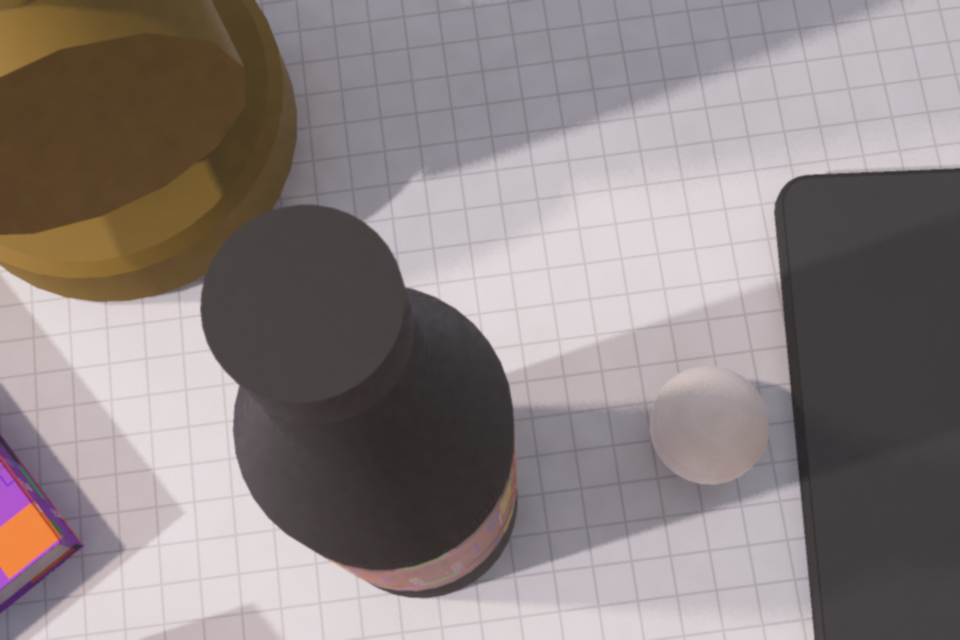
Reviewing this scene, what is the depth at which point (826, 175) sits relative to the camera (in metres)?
0.43

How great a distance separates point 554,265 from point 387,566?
6.65 inches

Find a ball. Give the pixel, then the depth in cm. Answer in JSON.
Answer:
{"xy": [709, 425], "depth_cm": 38.6}

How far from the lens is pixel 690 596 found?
0.41 m

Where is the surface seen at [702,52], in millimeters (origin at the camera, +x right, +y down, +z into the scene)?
(75, -91, 454)

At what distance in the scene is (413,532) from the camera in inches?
10.62

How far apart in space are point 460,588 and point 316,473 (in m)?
0.17

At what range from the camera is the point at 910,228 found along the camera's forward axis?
0.43m

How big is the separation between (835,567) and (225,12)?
0.837ft

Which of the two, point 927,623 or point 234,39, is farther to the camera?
point 234,39

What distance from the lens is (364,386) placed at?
0.20 metres

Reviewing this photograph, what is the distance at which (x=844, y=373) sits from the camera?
0.42m

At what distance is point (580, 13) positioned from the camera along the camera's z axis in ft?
1.51

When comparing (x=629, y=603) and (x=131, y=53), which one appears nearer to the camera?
(x=131, y=53)

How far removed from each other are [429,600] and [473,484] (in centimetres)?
14.9

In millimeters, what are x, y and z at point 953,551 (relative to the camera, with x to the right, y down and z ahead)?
(142, 69, 401)

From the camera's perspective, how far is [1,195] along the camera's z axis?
0.35 metres

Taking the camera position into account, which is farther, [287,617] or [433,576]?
[287,617]
